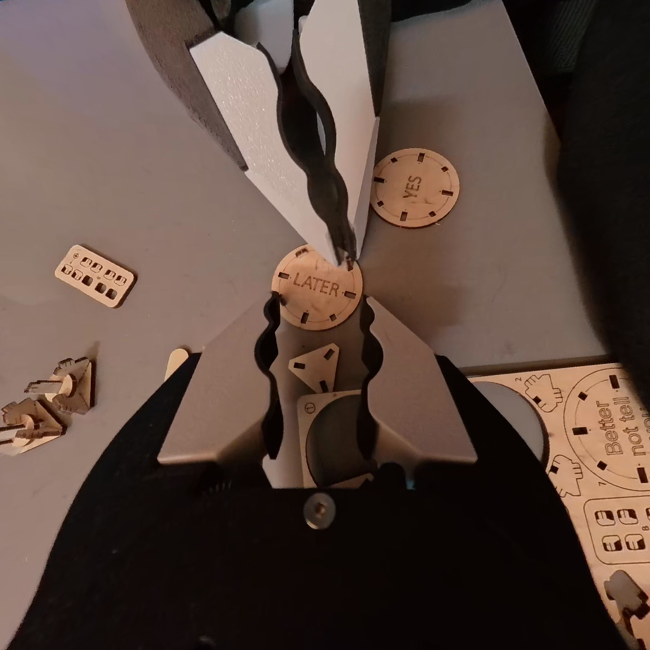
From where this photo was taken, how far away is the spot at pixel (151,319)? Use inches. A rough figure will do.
Roughly 7 in.
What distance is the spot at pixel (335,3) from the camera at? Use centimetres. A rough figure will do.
Roughly 10 cm.
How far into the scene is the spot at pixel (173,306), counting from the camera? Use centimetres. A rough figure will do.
Roughly 17 cm.
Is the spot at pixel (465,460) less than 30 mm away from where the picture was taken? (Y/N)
N.
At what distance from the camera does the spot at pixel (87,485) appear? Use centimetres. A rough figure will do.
Roughly 6 cm.
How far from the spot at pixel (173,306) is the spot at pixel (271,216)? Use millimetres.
Roughly 83 mm.
